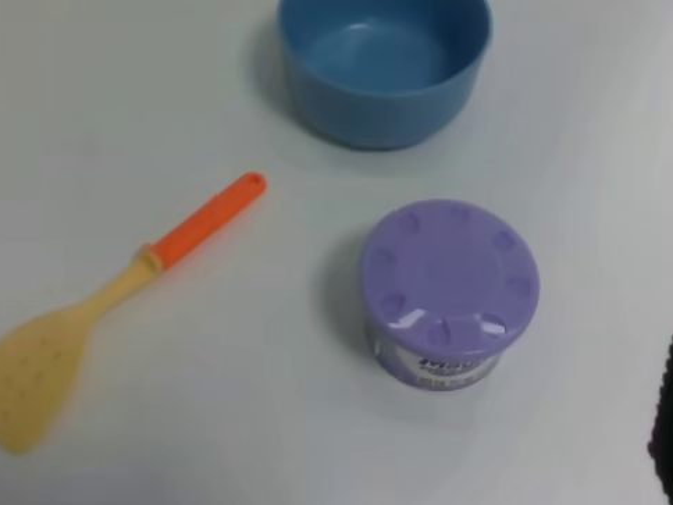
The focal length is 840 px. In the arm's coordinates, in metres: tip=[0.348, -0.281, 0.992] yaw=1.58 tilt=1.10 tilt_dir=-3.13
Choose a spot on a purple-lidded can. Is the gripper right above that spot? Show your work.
Purple-lidded can: at (447, 292)
Going straight down, the gripper lands: below the image
Error right in the image ~ 0.062 m
Error up in the image ~ 0.136 m
Image right, in the arm's axes = (cos(yaw), sin(yaw)) = (cos(1.58), sin(1.58)) = (-0.009, 1.000)
Image up, in the arm's axes = (-sin(yaw), cos(yaw)) = (-1.000, -0.009)
Move = error right * image right + error up * image up = 0.062 * (-0.009, 1.000) + 0.136 * (-1.000, -0.009) = (-0.137, 0.061) m
New position = tip + move = (0.348, -0.281) + (-0.137, 0.061) = (0.211, -0.220) m
Length of the move = sqrt((-0.137)**2 + 0.061**2) = 0.150 m
Lined up (within 0.02 m)? 0.150 >= 0.02, so no
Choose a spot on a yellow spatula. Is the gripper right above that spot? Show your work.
Yellow spatula: at (111, 295)
Going straight down, the gripper lands: below the image
Error right in the image ~ -0.087 m
Error up in the image ~ 0.167 m
Image right, in the arm's axes = (cos(yaw), sin(yaw)) = (cos(1.58), sin(1.58)) = (-0.009, 1.000)
Image up, in the arm's axes = (-sin(yaw), cos(yaw)) = (-1.000, -0.009)
Move = error right * image right + error up * image up = -0.087 * (-0.009, 1.000) + 0.167 * (-1.000, -0.009) = (-0.166, -0.089) m
New position = tip + move = (0.348, -0.281) + (-0.166, -0.089) = (0.182, -0.370) m
Length of the move = sqrt((-0.166)**2 + (-0.089)**2) = 0.188 m
Lined up (within 0.02 m)? 0.188 >= 0.02, so no
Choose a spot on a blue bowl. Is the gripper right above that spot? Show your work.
Blue bowl: at (384, 41)
Going straight down, the gripper lands: below the image
Error right in the image ~ 0.053 m
Error up in the image ~ 0.332 m
Image right, in the arm's axes = (cos(yaw), sin(yaw)) = (cos(1.58), sin(1.58)) = (-0.009, 1.000)
Image up, in the arm's axes = (-sin(yaw), cos(yaw)) = (-1.000, -0.009)
Move = error right * image right + error up * image up = 0.053 * (-0.009, 1.000) + 0.332 * (-1.000, -0.009) = (-0.332, 0.050) m
New position = tip + move = (0.348, -0.281) + (-0.332, 0.050) = (0.016, -0.231) m
Length of the move = sqrt((-0.332)**2 + 0.050**2) = 0.336 m
Lined up (within 0.02 m)? 0.336 >= 0.02, so no
